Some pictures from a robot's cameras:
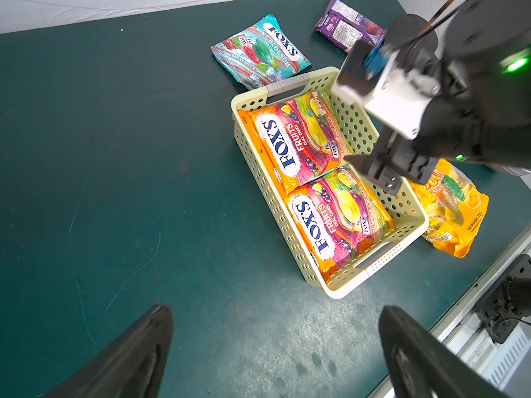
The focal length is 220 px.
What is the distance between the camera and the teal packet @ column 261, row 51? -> Roughly 42.3 cm.
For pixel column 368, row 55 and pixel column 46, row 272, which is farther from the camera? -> Pixel column 46, row 272.
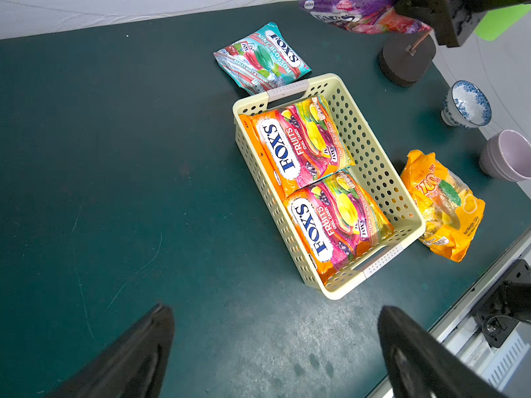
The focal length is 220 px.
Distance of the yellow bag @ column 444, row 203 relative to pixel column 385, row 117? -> Roughly 21.1 cm.
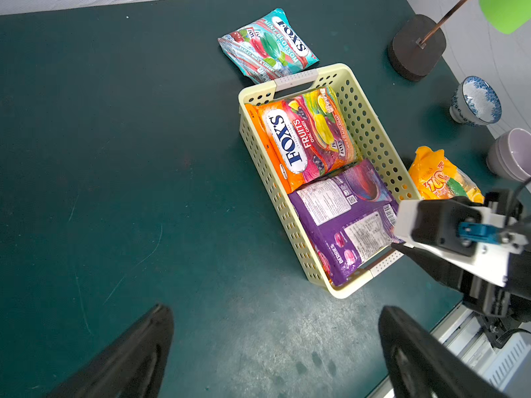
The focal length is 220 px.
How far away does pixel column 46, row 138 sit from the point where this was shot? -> Roughly 31.7 cm.
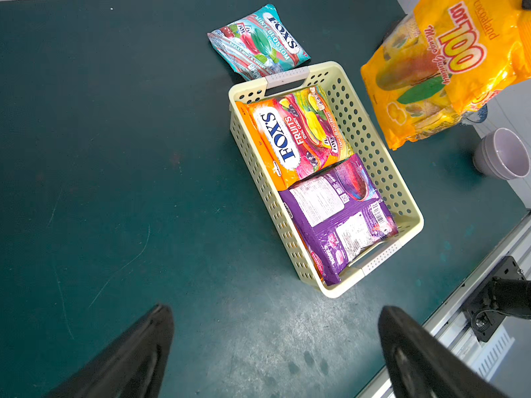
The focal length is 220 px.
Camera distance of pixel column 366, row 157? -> Roughly 38.3 cm.
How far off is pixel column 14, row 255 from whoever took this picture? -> Roughly 27.3 cm.
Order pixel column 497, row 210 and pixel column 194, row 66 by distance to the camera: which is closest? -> Pixel column 194, row 66.
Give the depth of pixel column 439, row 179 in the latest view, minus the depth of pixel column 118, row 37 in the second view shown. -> 7.3 cm.
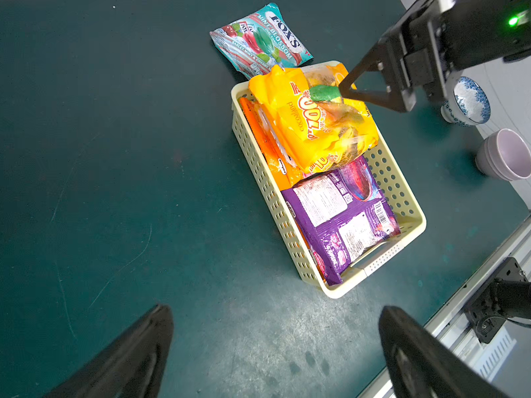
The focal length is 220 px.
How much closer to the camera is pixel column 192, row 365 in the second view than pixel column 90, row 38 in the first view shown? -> 7.6 cm.
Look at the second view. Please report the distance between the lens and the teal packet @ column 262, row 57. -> Roughly 43.3 cm.
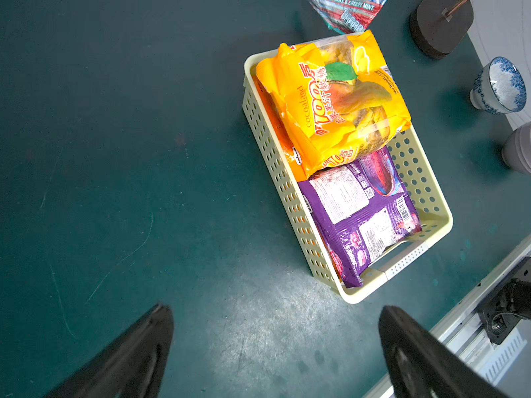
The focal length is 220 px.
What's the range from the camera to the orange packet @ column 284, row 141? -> Roughly 26.8 cm.
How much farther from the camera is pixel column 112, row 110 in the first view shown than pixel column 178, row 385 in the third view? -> 7.0 cm.
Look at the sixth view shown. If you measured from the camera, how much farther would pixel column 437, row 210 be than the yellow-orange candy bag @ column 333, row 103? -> Roughly 7.8 cm.
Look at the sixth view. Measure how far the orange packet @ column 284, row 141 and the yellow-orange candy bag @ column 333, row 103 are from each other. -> Roughly 6.7 cm.
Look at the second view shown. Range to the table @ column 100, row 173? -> Roughly 34.0 cm.
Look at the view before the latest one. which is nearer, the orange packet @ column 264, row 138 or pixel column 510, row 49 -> Pixel column 510, row 49.
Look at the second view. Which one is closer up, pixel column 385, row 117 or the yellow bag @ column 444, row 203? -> The yellow bag @ column 444, row 203.
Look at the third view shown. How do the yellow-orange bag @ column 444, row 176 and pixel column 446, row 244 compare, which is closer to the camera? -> Pixel column 446, row 244.
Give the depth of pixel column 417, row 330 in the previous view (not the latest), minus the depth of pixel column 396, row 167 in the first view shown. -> -15.0 cm.
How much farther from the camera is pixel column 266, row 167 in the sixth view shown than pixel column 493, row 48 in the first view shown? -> 21.3 cm.
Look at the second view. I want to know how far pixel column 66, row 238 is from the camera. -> Roughly 31.2 cm.
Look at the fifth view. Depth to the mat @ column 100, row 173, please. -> Roughly 31.1 cm.
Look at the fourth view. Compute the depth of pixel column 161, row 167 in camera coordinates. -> Roughly 33.4 cm.
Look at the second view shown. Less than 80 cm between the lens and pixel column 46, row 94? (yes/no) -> Yes.
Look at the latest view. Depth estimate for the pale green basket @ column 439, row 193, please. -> Roughly 30.5 cm.
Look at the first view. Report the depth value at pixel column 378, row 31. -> Roughly 50.8 cm.
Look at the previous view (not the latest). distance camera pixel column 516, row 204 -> Roughly 52.0 cm.
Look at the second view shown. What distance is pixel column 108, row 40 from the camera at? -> Roughly 39.6 cm.
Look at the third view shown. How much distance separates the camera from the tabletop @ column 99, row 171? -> Roughly 32.2 cm.
